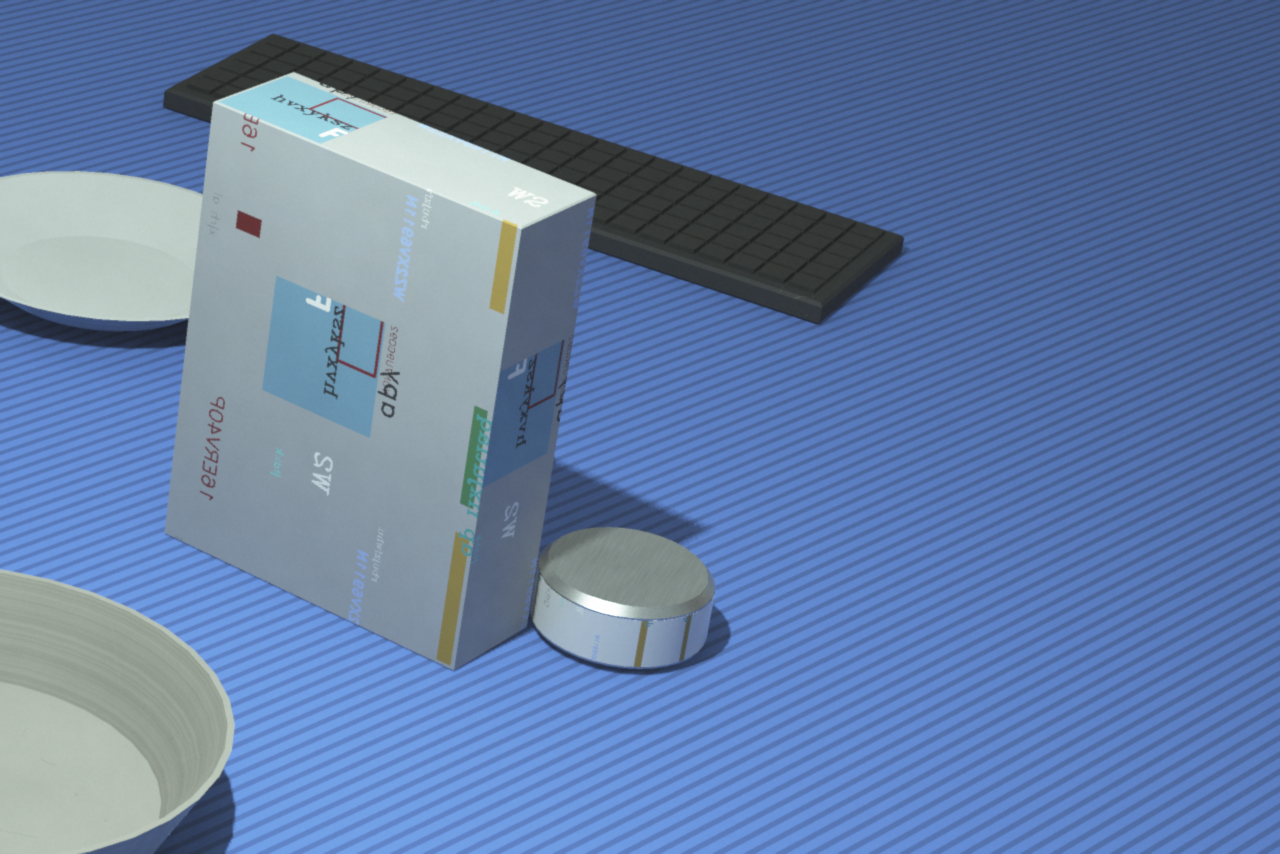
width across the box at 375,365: 0.2 m
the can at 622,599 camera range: 1.8 m
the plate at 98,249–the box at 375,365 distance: 0.4 m
